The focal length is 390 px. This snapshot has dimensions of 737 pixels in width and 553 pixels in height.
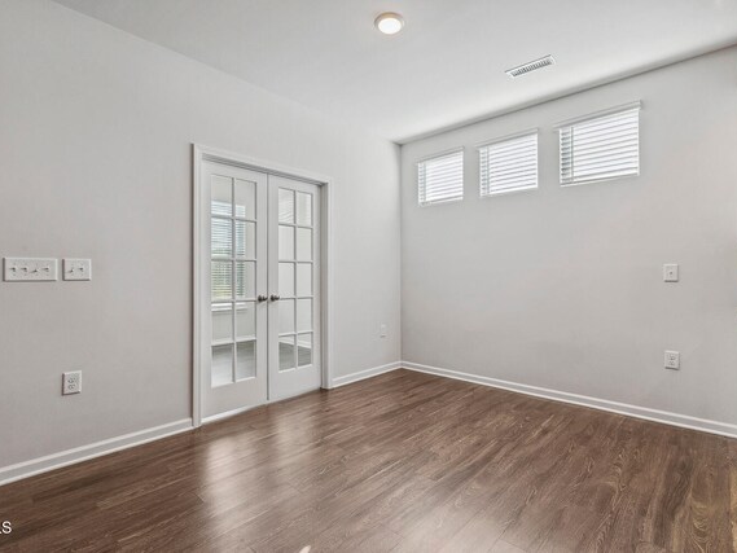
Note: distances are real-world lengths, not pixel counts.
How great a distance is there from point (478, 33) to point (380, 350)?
315 centimetres

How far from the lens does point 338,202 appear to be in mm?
4006

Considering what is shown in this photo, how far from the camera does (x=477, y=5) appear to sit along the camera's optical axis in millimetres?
2293

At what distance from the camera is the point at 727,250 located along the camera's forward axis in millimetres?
2640

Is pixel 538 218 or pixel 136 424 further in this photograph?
pixel 538 218

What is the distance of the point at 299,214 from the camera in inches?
148

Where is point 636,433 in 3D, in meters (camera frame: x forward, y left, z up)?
(2.71, -1.89, -1.10)

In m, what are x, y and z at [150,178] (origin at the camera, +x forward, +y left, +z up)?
(2.77, 1.49, 0.68)

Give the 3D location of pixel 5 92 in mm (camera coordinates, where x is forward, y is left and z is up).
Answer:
(2238, 1987, 1010)

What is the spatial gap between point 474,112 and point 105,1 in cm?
293

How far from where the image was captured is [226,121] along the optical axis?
3.14m

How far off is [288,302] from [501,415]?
2.08 metres

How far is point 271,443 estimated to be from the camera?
2.66 metres

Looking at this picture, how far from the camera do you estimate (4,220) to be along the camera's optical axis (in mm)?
2240

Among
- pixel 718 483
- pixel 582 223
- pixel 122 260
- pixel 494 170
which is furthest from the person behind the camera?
pixel 494 170

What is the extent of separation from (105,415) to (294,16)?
2.75 meters

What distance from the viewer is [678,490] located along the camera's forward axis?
1.99 m

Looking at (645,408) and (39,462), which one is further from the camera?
(645,408)

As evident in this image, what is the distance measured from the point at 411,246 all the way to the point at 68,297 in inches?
127

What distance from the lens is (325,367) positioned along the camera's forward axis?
3912mm

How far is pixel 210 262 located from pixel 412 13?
7.27 ft

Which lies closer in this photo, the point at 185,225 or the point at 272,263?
the point at 185,225

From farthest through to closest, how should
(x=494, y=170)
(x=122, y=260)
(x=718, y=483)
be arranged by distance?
(x=494, y=170), (x=122, y=260), (x=718, y=483)
